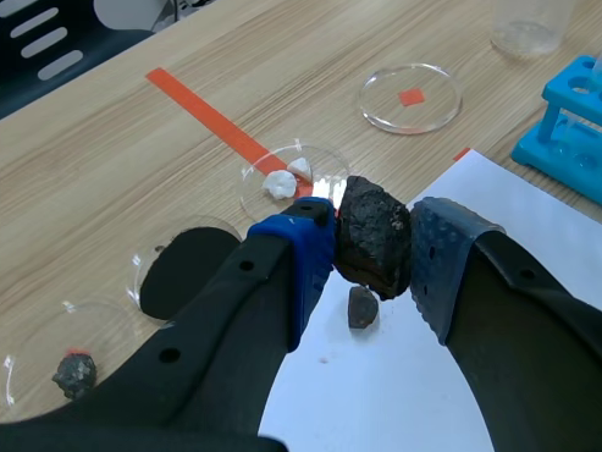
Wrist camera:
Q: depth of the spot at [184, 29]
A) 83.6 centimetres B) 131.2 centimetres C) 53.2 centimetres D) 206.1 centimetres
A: C) 53.2 centimetres
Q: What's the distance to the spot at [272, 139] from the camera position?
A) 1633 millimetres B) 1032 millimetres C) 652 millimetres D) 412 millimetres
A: D) 412 millimetres
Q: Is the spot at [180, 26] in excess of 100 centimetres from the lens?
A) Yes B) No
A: B) No
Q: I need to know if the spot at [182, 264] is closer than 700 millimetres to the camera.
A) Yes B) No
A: A) Yes
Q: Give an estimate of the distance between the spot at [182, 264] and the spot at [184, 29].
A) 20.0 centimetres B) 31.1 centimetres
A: B) 31.1 centimetres
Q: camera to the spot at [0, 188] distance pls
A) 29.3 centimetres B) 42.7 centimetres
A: B) 42.7 centimetres
